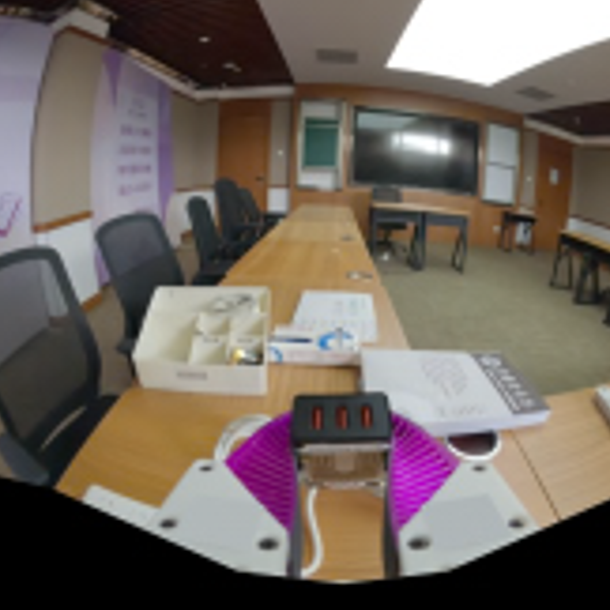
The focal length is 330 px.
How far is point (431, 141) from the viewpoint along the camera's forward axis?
4.709 meters

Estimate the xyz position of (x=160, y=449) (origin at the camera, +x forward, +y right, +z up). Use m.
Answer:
(0.364, -0.191, -0.187)

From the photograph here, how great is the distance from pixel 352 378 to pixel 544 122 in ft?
22.164

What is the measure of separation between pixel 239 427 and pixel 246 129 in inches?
222.35

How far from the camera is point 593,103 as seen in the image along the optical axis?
95.11 inches

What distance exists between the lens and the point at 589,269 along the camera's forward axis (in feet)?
8.411

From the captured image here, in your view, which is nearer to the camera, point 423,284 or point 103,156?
point 103,156

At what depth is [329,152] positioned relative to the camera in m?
4.976

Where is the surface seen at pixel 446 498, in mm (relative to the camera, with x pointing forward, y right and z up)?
(76, 38, -57)

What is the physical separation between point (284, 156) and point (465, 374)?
533.2cm

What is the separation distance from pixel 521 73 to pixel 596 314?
2.957 metres

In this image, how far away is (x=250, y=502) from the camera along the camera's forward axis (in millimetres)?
81

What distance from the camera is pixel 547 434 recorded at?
354 millimetres

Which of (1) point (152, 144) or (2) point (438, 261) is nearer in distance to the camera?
(1) point (152, 144)

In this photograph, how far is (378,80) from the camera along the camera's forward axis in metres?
4.113

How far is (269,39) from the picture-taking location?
2.754m

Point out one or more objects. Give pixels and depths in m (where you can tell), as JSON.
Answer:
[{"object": "white booklet", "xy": [457, 385], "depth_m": 0.458}, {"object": "white box", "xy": [205, 333], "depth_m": 0.514}, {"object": "thin white cable", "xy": [314, 536]}, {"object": "small black charger block", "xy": [344, 419], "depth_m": 0.120}, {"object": "wall screen", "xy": [416, 144], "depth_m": 4.761}, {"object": "wooden table", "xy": [186, 438], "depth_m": 0.390}]
